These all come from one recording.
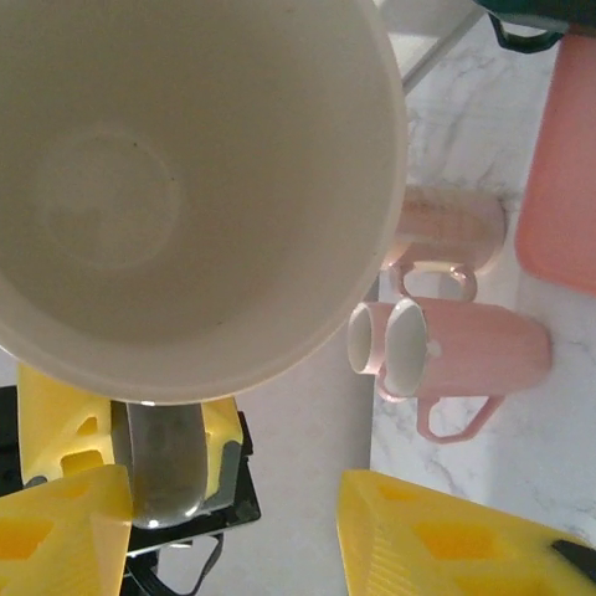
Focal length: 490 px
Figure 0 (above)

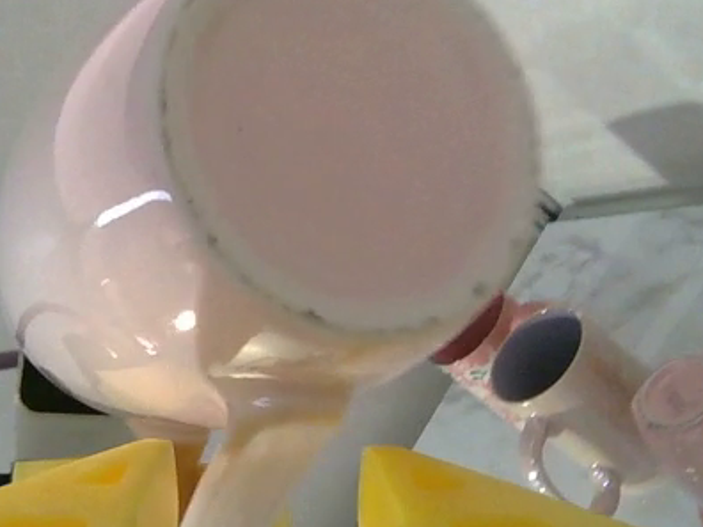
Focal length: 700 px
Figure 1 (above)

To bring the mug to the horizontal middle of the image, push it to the left.
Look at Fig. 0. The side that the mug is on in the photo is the right.
